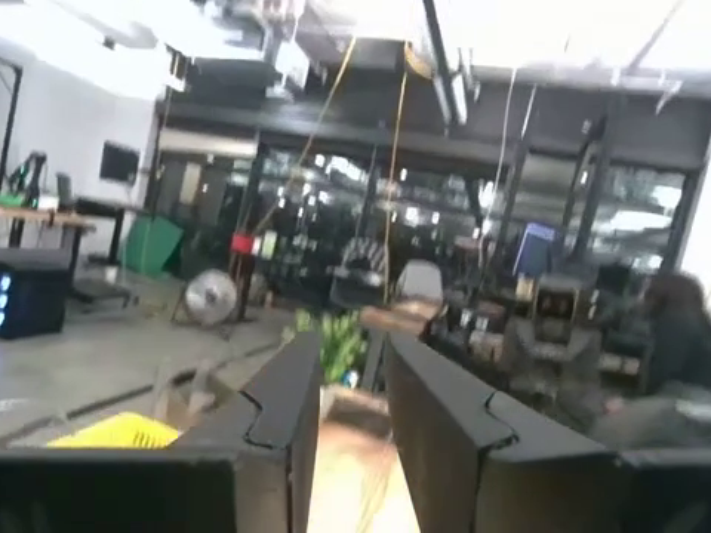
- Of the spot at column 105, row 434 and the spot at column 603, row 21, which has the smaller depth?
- the spot at column 105, row 434
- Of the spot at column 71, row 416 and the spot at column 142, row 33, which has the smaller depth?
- the spot at column 71, row 416
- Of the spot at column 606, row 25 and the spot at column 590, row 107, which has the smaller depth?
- the spot at column 606, row 25
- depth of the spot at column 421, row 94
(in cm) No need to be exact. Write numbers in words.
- four hundred thirty-four centimetres
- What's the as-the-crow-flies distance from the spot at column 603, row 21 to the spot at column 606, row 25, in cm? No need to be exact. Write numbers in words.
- five centimetres
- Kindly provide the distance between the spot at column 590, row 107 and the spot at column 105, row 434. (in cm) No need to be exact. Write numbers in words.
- four hundred thirty centimetres
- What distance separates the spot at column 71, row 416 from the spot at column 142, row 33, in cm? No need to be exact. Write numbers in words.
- three hundred twenty-eight centimetres
